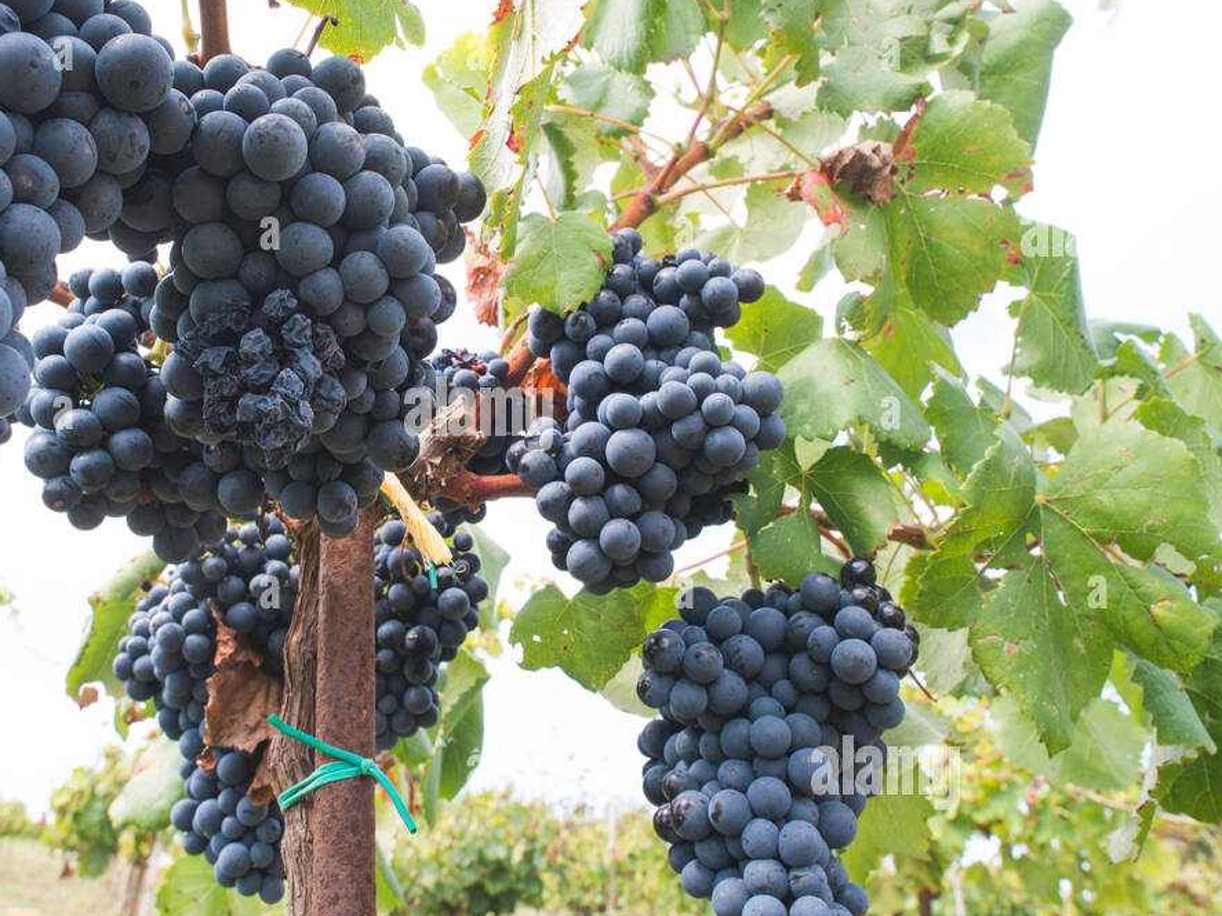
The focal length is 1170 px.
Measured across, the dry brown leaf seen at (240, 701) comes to 3.2 centimetres.
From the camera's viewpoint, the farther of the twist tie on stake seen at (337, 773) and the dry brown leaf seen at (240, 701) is the dry brown leaf.
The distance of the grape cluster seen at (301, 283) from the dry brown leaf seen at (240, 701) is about 25.0 centimetres.
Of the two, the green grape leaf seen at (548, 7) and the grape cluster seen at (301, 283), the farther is the green grape leaf.
